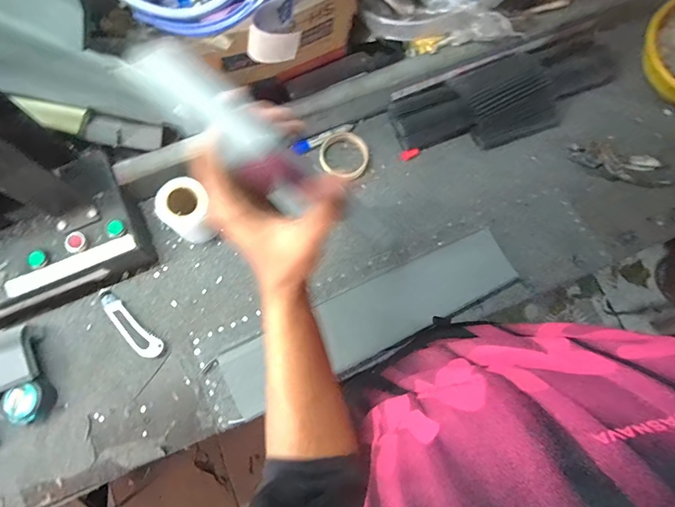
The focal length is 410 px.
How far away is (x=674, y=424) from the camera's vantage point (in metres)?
0.228

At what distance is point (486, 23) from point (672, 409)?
2.118ft

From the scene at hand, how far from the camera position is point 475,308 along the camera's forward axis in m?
0.706

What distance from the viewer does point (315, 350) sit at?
0.384 metres

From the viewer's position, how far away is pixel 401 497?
24.7 centimetres

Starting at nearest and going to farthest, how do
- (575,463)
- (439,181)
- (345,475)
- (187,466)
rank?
1. (575,463)
2. (345,475)
3. (439,181)
4. (187,466)

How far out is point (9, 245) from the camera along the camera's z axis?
58.3 cm

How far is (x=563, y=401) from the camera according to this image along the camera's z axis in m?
0.266

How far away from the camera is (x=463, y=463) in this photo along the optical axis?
24.1 centimetres

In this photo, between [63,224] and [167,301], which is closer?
[63,224]

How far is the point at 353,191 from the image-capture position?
29.07 inches

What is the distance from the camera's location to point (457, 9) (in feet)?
2.187

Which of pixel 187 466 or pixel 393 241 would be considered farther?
pixel 187 466

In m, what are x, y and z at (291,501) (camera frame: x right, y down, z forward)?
(-0.039, 0.206, 0.334)

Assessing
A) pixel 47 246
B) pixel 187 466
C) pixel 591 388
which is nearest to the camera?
pixel 591 388

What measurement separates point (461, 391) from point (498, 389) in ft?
0.084

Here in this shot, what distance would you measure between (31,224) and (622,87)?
1067mm

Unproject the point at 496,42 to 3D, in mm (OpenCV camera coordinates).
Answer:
(272, -364, 719)

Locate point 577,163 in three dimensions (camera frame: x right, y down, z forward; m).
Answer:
(0.434, -0.163, 0.768)

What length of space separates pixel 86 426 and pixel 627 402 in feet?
2.263

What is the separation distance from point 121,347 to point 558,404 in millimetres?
616

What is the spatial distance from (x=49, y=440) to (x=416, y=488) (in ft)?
2.042

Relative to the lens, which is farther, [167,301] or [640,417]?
[167,301]
